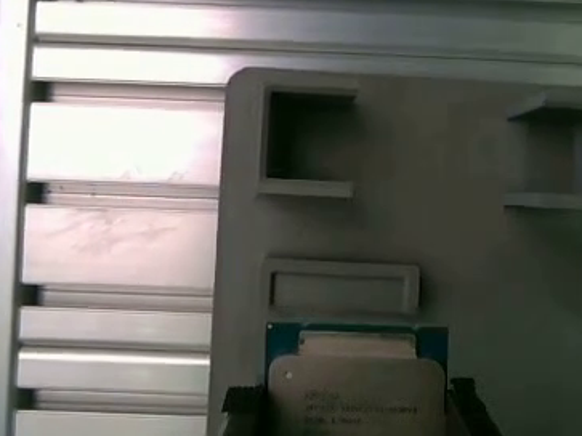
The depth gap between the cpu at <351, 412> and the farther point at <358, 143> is 8.7 cm.
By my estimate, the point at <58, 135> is 25.0 cm from the camera.
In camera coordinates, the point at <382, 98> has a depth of 24.0 cm.
